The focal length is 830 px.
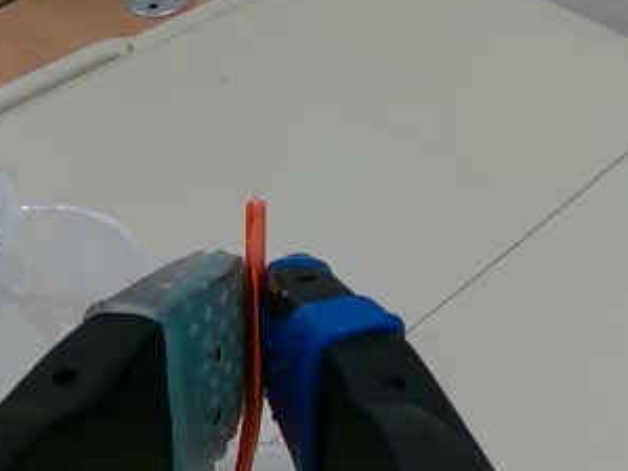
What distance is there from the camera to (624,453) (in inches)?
12.34

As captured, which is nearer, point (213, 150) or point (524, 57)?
point (213, 150)

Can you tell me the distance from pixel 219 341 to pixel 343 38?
0.42m

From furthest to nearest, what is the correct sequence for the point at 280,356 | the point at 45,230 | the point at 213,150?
the point at 213,150, the point at 45,230, the point at 280,356

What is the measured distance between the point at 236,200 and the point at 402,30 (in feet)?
0.57

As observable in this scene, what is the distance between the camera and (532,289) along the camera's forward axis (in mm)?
370

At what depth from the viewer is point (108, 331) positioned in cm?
9.8

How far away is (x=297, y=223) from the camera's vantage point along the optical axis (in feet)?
1.32

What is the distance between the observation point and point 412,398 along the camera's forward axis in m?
0.09

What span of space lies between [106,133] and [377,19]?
18.7cm

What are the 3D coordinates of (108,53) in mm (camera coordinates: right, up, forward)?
(-127, 112, 516)

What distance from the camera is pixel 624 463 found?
311 mm

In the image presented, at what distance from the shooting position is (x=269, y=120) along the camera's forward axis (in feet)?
1.50

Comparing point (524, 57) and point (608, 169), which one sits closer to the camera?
point (608, 169)

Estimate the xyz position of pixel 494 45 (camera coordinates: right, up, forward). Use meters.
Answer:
(0.109, 0.115, 0.500)

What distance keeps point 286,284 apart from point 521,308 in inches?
10.52

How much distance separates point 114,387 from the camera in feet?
0.29

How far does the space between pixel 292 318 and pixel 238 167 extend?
32.8 cm

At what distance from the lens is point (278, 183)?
422 mm

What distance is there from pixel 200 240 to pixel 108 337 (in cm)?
30.1

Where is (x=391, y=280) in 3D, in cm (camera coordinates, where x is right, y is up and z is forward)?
(3.6, -2.1, 37.7)

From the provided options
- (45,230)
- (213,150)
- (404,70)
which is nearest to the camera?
(45,230)

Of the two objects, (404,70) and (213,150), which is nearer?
(213,150)
